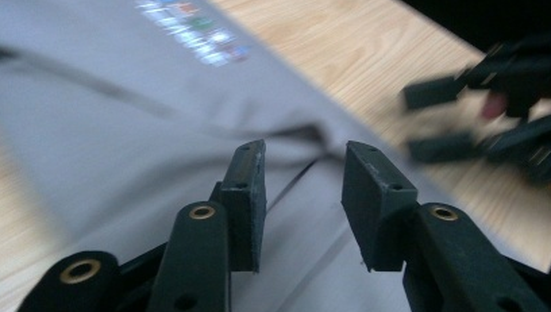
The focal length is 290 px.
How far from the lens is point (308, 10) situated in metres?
0.324

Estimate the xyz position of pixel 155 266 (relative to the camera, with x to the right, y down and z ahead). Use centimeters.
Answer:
(-2.8, 2.6, 6.7)

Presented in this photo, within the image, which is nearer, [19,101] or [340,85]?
[19,101]

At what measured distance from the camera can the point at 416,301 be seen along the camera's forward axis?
67 millimetres

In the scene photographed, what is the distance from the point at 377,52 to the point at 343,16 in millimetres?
64

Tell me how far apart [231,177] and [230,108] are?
14.0 cm

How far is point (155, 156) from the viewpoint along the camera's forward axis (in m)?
0.177

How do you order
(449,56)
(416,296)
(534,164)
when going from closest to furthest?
(416,296), (534,164), (449,56)

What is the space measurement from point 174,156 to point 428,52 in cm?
30.8

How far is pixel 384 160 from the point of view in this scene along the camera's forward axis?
0.089 meters

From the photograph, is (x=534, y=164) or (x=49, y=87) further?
(x=49, y=87)

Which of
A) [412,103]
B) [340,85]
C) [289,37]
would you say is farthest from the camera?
[289,37]

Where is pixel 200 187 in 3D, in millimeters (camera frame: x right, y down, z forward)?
(-44, 18, 172)

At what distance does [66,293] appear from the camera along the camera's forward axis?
51 millimetres

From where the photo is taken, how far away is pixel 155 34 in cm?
24.1

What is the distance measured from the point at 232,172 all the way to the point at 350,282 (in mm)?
114

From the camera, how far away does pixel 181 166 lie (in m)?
0.177

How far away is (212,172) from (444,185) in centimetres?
17.2

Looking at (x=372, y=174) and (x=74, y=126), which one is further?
(x=74, y=126)

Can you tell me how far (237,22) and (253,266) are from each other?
25.5cm

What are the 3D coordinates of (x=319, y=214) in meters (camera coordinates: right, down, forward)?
(0.027, 0.036, 0.181)

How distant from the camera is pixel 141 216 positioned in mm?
154

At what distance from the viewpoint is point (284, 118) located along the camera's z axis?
8.70 inches
